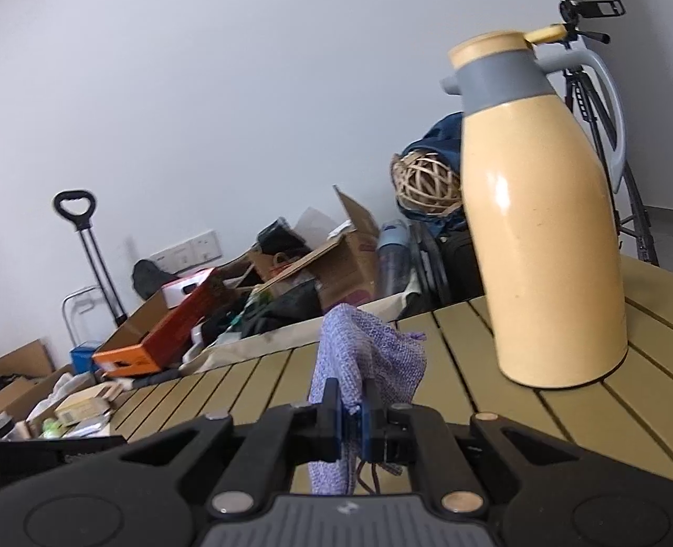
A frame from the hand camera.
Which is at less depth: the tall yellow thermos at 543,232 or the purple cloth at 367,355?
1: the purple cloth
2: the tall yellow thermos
1
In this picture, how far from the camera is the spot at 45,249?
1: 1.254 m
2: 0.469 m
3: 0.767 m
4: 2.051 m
1
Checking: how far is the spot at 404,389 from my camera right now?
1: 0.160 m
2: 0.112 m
1
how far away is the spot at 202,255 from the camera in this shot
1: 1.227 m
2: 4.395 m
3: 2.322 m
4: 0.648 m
1
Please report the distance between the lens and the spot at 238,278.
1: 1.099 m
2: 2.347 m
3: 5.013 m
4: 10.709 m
1
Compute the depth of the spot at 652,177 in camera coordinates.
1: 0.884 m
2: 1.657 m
2
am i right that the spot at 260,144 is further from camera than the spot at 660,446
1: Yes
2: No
1
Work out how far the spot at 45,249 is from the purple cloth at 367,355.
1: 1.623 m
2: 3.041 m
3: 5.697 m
1
